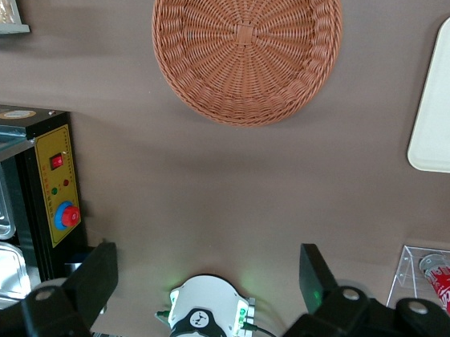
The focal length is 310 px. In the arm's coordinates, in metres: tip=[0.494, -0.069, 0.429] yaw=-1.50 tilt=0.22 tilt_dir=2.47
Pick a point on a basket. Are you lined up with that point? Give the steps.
Basket: at (249, 36)
Where the gripper would land: (259, 104)
Error right in the picture ≈ -0.020 m
Error up in the picture ≈ 0.113 m
Picture right, in the arm's axes = (cos(yaw), sin(yaw)) = (cos(-1.50), sin(-1.50)) = (0.071, -0.997)
Picture up, in the arm's axes = (-sin(yaw), cos(yaw)) = (0.997, 0.071)
Move = error right × picture right + error up × picture up = -0.020 × (0.071, -0.997) + 0.113 × (0.997, 0.071) = (0.111, 0.028) m
Goal = tip + move = (0.494, -0.069) + (0.111, 0.028) = (0.605, -0.041) m
Distance to move = √(0.111² + 0.028²) = 0.114 m
Lined up (within 0.02 m)? 0.114 ≥ 0.02, so no
